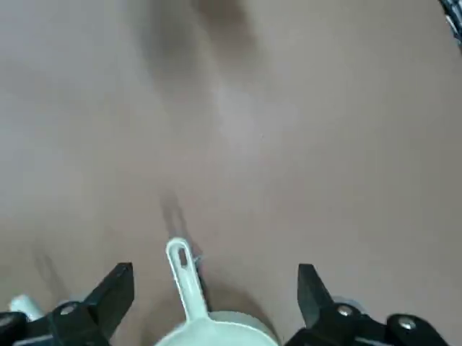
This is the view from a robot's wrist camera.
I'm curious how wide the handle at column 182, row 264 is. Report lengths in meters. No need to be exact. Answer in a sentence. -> The handle at column 182, row 264 is roughly 0.03 meters across.
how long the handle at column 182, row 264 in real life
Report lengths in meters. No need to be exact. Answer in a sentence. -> The length of the handle at column 182, row 264 is about 0.12 meters.
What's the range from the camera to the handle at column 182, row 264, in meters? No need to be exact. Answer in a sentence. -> Relative to the camera, the handle at column 182, row 264 sits at a depth of 0.45 meters.
